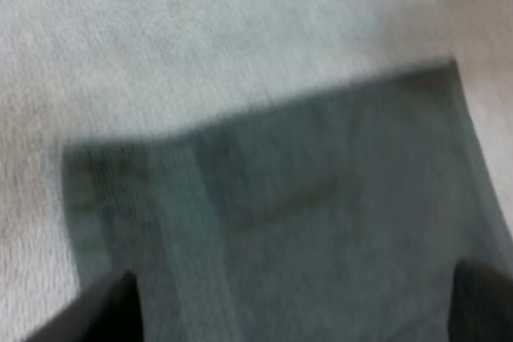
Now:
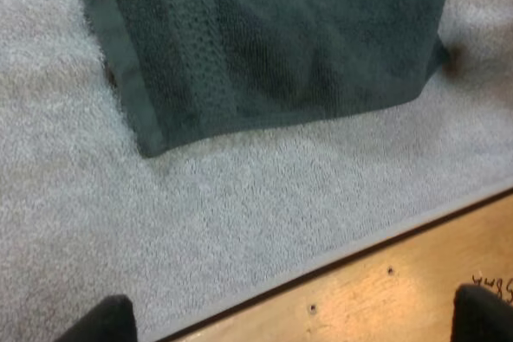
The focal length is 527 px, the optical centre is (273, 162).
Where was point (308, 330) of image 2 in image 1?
out of view
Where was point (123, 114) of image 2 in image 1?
out of view
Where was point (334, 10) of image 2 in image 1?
out of view
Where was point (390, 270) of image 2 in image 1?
out of view
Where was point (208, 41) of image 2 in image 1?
out of view
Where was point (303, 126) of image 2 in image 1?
out of view
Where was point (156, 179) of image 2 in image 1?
out of view
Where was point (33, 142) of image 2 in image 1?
out of view
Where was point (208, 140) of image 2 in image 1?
out of view
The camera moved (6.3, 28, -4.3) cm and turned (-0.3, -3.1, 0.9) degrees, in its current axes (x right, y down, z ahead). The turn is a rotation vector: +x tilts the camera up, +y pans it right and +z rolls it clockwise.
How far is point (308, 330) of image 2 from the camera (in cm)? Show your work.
Match in image 1: out of view, so can't triangulate
Estimated depth ≈ 33.0 cm
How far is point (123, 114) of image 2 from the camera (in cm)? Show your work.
Match in image 1: out of view, so can't triangulate
Estimated depth ≈ 29.4 cm
